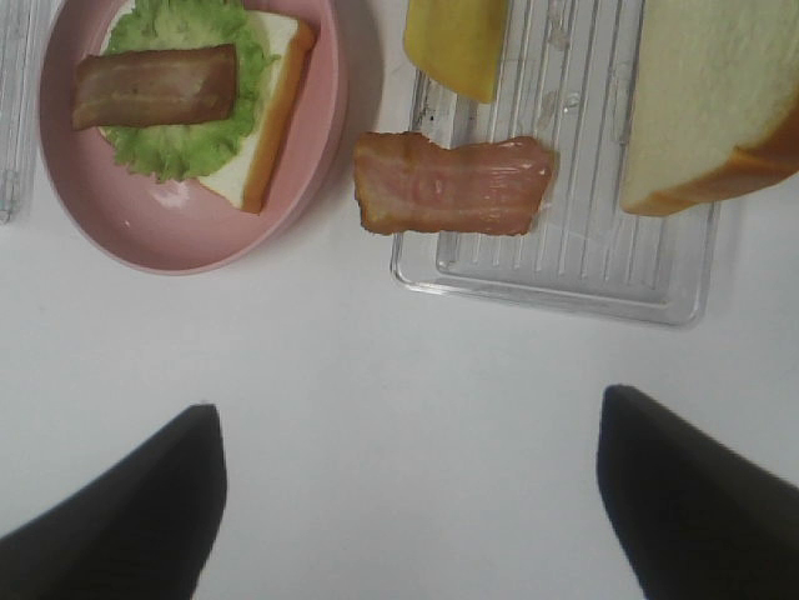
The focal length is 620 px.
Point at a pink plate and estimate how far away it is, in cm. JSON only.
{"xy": [170, 228], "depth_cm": 38.1}
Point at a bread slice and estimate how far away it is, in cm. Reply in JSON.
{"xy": [714, 134], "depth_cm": 20.8}
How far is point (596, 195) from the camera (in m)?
0.31
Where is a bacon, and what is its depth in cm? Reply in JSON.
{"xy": [415, 186], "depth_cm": 28.5}
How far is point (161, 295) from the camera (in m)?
0.39
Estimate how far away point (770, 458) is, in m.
0.28
